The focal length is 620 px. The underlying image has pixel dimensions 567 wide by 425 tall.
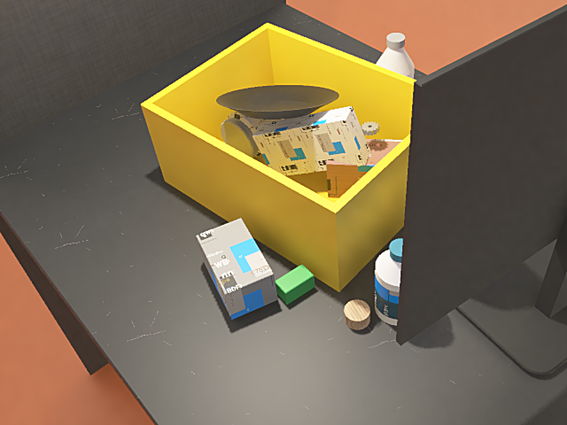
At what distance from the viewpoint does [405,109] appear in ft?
3.326

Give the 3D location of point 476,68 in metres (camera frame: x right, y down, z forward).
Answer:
(0.142, -0.106, 0.460)

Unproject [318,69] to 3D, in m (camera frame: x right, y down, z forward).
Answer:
(0.062, -0.253, 1.102)

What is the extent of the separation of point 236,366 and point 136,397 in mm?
139

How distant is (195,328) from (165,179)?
12.82 inches

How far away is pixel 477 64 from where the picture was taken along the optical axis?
1.501 feet

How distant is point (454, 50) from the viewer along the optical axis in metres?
2.783

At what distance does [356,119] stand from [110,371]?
120.9 cm

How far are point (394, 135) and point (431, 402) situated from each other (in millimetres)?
467

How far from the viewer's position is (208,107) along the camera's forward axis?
1106 mm

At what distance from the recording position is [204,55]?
1404mm

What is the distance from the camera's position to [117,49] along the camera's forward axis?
1.311 metres

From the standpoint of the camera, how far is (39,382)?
71.25 inches

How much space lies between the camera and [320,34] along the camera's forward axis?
1.421m

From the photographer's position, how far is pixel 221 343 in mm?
876

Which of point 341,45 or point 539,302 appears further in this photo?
point 341,45

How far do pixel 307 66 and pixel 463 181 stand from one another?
627mm

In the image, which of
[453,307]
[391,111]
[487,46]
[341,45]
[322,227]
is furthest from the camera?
[341,45]

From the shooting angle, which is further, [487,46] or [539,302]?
[539,302]

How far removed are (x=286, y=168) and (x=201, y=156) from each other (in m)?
0.158

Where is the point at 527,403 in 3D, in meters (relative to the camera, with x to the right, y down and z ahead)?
(0.304, 0.238, 0.776)

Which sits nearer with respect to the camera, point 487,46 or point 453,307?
point 487,46

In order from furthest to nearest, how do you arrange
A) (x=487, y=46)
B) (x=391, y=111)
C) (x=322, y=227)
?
1. (x=391, y=111)
2. (x=322, y=227)
3. (x=487, y=46)
